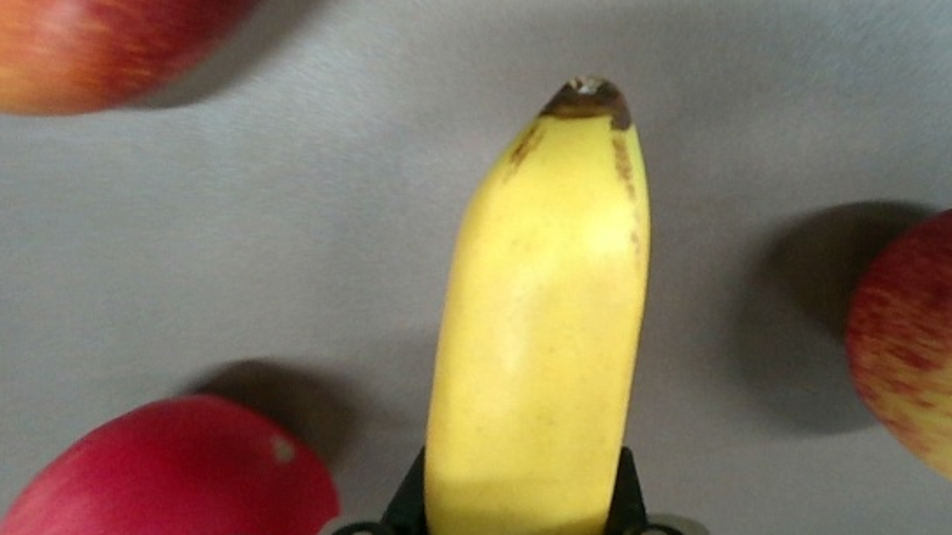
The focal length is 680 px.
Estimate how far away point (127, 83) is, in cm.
15.1
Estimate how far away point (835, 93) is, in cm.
19.2
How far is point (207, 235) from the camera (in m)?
0.20
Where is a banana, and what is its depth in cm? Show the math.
Position in the image: (547, 283)
Edge pixels: (437, 358), (629, 388)
Size in pixels = sqrt((629 - 437)**2 + (388 - 358)**2) = 194 px
True size ~ 3.4 cm
Depth = focal length * true size / size in pixels = 680 * 3.4 / 194 = 11.9 cm
